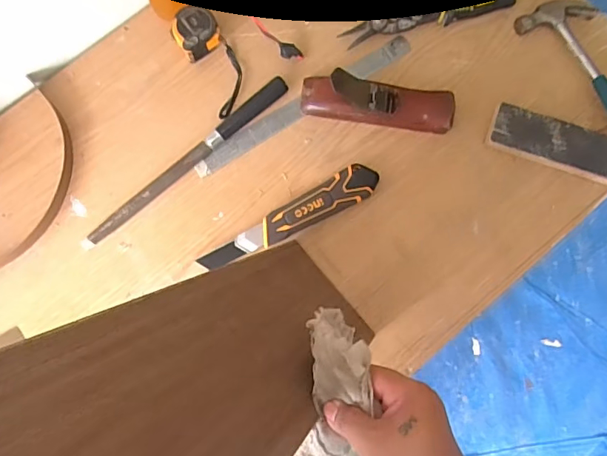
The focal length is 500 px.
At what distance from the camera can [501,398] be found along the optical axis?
118.1 cm

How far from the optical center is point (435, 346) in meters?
0.606

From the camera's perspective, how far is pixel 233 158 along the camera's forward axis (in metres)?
0.654

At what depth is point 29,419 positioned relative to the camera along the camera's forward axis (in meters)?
0.236

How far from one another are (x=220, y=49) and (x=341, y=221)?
28.7 centimetres

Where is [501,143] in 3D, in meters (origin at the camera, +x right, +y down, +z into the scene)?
(0.255, -0.108, 0.642)

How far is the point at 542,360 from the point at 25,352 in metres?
1.219

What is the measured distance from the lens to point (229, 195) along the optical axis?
64.8cm

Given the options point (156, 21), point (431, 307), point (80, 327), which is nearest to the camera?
point (80, 327)

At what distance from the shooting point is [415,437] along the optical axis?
0.349 m

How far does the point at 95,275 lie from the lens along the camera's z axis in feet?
2.057

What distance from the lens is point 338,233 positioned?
639 mm

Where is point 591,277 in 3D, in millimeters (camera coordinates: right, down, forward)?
(724, 126, 1254)

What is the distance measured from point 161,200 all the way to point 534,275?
0.983m

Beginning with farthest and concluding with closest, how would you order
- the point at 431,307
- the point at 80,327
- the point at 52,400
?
1. the point at 431,307
2. the point at 80,327
3. the point at 52,400

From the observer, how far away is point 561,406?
1184 millimetres

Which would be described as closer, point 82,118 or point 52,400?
point 52,400

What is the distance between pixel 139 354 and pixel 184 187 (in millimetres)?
362

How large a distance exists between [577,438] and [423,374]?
1.275ft

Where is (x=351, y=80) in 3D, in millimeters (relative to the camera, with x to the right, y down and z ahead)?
(60, -185, 624)

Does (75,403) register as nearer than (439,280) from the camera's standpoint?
Yes

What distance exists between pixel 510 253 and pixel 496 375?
2.263 ft

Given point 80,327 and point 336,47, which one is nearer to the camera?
point 80,327
